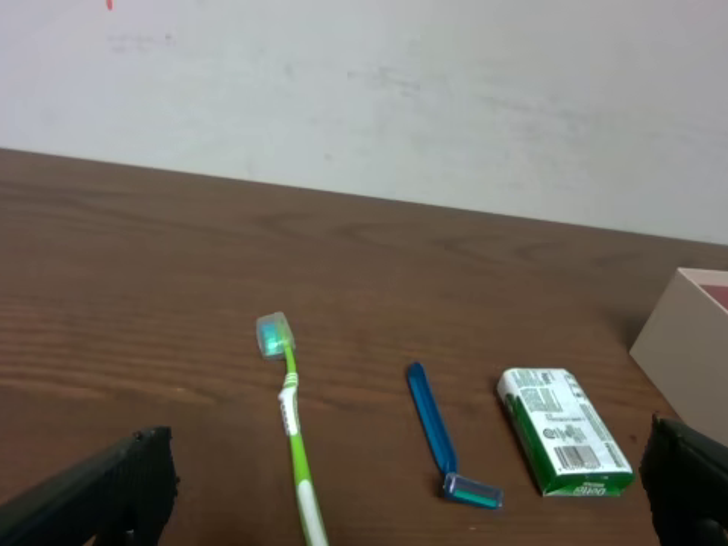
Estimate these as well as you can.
(1) Reading across the image the way English is read, which one comes earlier, the green packet near (x=575, y=457) or the green toothbrush near (x=276, y=340)?
Solution: the green toothbrush
(2) To set a cup at the far left of the pair in the image, next to which object should it go, the green packet near (x=575, y=457) or the green toothbrush near (x=276, y=340)?
Solution: the green toothbrush
(3) Rotating the picture 90 degrees counterclockwise, which would sit farther left, the green toothbrush near (x=276, y=340) or the green packet near (x=575, y=457)?
Solution: the green toothbrush
